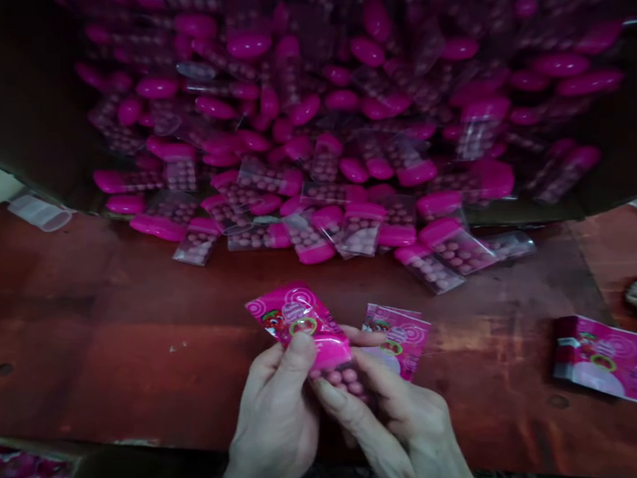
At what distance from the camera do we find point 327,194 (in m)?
0.295

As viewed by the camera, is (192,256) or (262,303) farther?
(192,256)

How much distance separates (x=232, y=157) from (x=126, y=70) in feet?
0.469

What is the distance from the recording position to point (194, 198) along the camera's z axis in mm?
305

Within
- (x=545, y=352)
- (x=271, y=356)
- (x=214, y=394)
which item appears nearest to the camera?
(x=271, y=356)

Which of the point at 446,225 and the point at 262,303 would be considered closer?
the point at 262,303

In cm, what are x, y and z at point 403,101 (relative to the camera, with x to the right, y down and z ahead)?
(8.1, -17.9, 29.5)

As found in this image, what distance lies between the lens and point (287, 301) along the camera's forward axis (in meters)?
0.188

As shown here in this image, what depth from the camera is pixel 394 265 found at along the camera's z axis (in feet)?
0.932

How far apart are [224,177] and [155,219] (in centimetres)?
9.8

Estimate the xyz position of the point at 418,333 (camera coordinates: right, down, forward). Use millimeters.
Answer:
(90, 115, 249)

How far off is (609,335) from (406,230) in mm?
198

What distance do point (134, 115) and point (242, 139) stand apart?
0.113 metres

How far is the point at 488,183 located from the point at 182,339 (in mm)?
348

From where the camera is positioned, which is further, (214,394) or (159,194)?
(159,194)

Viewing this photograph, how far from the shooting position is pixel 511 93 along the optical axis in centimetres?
32.5

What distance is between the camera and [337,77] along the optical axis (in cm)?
29.8

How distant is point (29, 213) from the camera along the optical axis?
299 mm

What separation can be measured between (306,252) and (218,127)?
0.210m

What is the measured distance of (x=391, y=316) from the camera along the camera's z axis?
0.845 ft

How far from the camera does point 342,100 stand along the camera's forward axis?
0.985 ft

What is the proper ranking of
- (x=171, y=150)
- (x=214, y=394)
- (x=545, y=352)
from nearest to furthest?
(x=214, y=394), (x=545, y=352), (x=171, y=150)

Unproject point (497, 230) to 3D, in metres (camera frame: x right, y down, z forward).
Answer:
(0.189, -0.010, 0.315)
